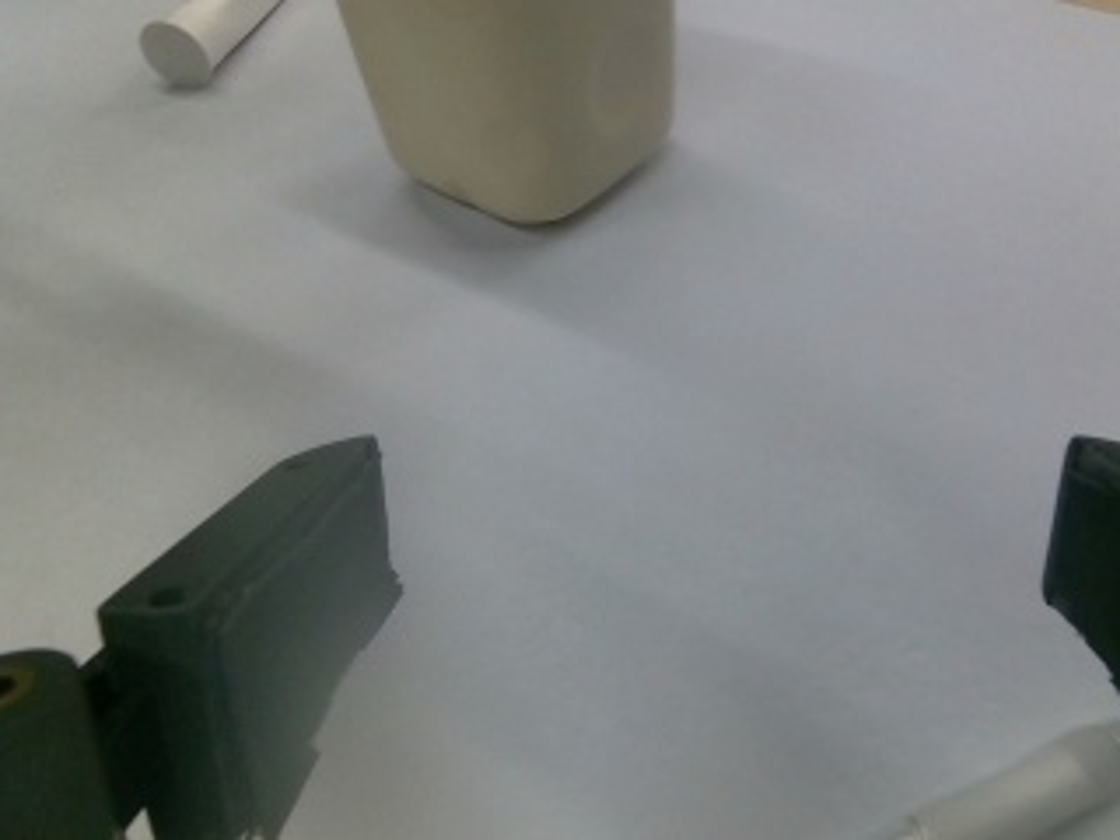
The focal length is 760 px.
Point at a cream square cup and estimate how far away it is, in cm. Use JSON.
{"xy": [509, 92], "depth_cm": 20.1}
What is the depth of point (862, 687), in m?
0.150
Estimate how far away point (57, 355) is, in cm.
21.7
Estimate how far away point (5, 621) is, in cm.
16.6
